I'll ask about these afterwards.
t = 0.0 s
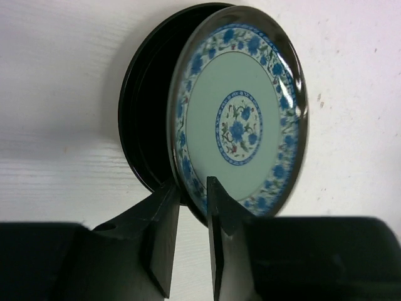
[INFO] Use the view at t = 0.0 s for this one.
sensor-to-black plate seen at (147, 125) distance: 16.1 centimeters
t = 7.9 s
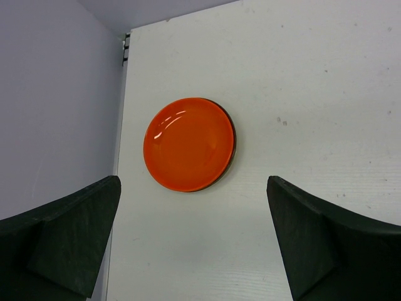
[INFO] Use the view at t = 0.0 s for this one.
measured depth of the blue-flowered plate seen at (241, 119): 18.8 centimeters
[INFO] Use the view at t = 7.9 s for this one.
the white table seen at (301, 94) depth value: 36.4 centimeters
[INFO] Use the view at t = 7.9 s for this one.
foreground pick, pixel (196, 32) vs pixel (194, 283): Pixel (194, 283)
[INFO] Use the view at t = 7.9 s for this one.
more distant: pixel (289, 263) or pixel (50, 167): Pixel (50, 167)
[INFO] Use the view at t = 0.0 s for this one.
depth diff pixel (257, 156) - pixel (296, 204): -11.6 centimeters
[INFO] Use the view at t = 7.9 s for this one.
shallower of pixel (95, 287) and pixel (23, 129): Pixel (23, 129)
